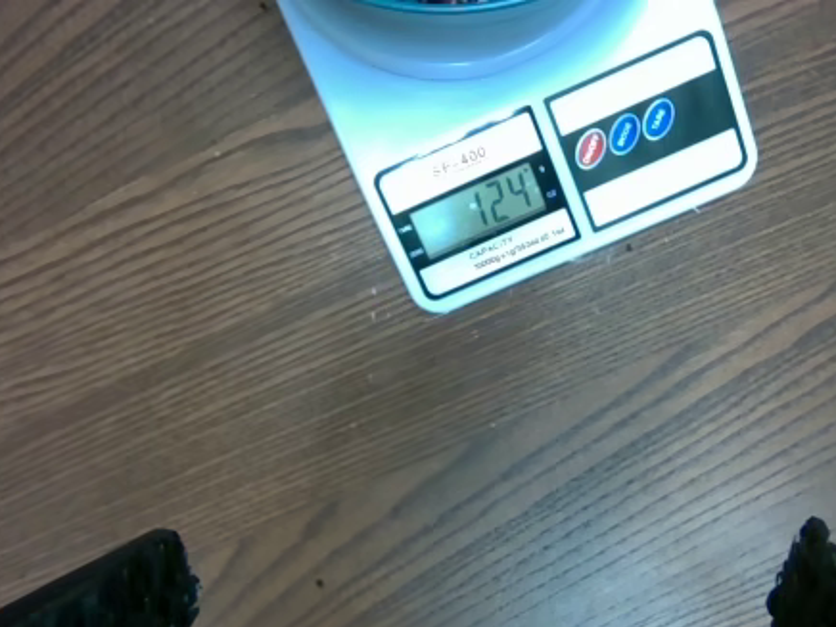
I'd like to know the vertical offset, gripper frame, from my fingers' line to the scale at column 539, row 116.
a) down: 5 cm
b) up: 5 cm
b)
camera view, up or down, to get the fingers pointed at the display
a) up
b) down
a)
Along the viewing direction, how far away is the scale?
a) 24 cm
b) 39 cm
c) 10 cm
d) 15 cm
a)
